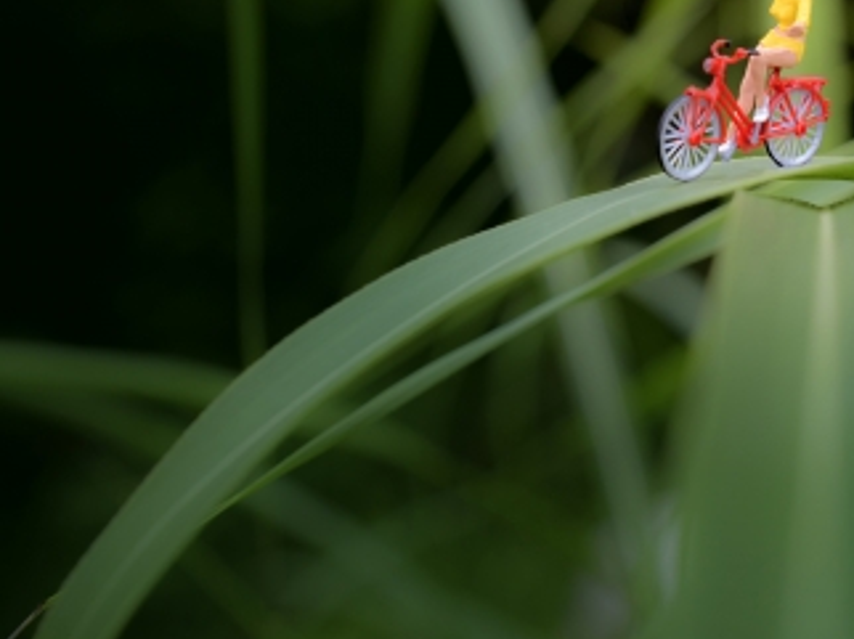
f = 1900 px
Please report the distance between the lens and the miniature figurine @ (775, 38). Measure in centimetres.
Roughly 17.8 centimetres.
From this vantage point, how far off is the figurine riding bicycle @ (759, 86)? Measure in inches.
Roughly 6.9 inches.
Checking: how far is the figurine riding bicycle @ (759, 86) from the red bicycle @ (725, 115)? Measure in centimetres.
Roughly 0.4 centimetres.
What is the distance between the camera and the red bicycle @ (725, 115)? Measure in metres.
Roughly 0.177 metres.
